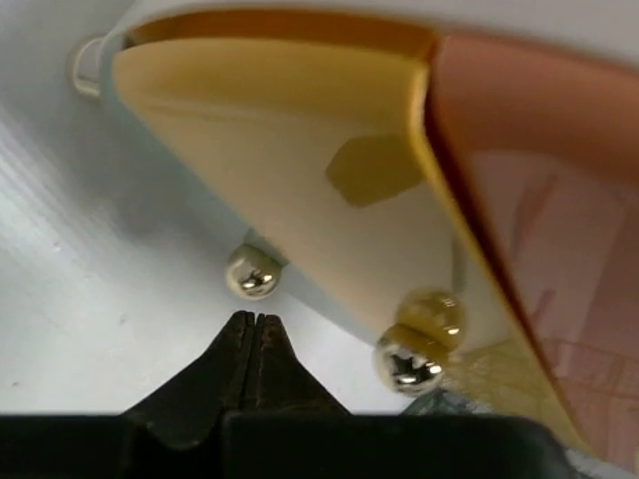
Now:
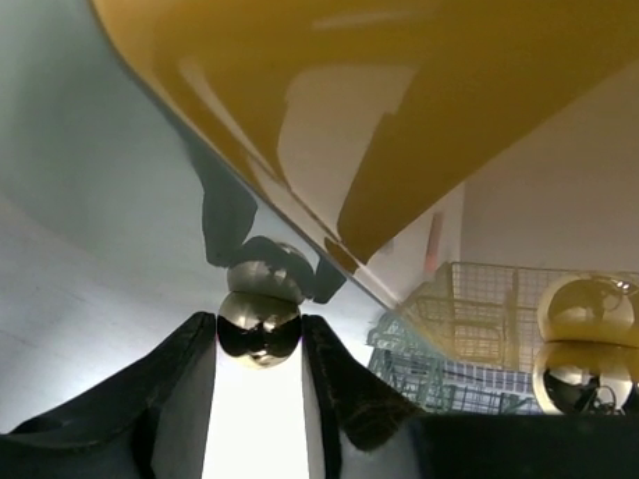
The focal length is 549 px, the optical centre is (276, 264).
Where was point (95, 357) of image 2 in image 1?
[160, 268]
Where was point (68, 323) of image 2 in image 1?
[150, 238]
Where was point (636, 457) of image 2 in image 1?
on the gripper
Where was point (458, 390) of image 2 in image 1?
hidden
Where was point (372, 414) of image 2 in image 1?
on the gripper
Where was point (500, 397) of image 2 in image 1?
out of view
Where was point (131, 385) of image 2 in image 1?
on the gripper
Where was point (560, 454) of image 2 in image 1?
on the gripper
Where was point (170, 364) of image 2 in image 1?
on the gripper
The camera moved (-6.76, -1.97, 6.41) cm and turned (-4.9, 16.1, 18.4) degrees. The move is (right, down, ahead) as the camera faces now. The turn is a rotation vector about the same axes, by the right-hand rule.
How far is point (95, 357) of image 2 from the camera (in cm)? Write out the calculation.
In image 1: (160, 268)
Lens distortion: small
Corrected for the turn = (160, 268) rotated by (4.9, -16.1, -18.4) degrees = (-13, 286)
Shift in x = -13 - 95 = -108 px
Pixels from centre = -13 - 276 = -289 px
Depth = (focal length * move right - pixels from centre * move ahead) / shift = (549 * (-6.76) - (-289) * 6.41) / (-108) = (-3711.24 - (-1852.49)) / (-108) = -1858.75 / (-108) = 17.2 cm
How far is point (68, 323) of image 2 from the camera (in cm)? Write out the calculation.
In image 1: (150, 238)
Lens distortion: small
Corrected for the turn = (150, 238) rotated by (4.9, -16.1, -18.4) degrees = (-37, 258)
Shift in x = -37 - 68 = -105 px
Pixels from centre = -37 - 276 = -313 px
Depth = (focal length * move right - pixels from centre * move ahead) / shift = (549 * (-6.76) - (-313) * 6.41) / (-105) = (-3711.24 - (-2006.33)) / (-105) = -1704.91 / (-105) = 16.2 cm
